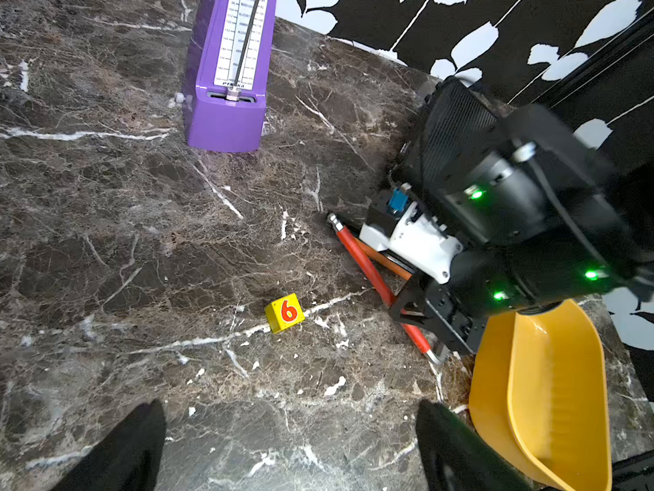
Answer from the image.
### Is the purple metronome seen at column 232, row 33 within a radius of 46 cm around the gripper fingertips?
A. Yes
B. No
A.

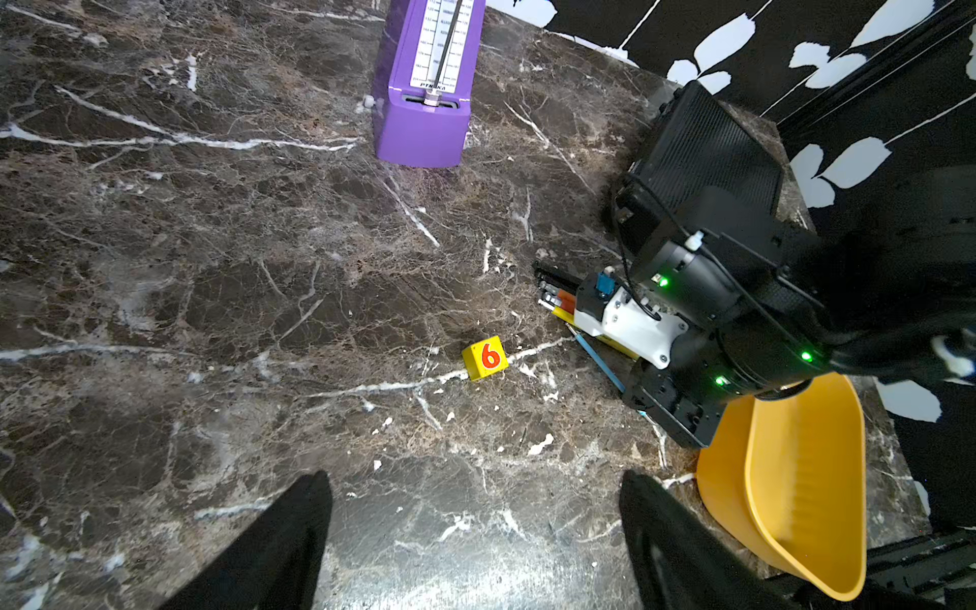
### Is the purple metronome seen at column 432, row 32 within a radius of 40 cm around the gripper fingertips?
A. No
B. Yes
B.

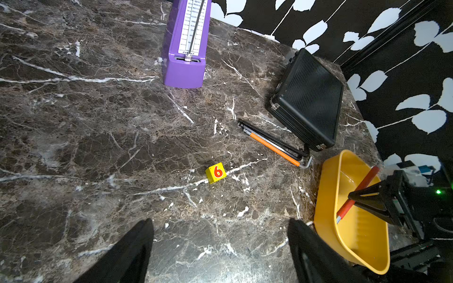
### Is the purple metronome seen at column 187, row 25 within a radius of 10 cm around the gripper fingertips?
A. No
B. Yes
A.

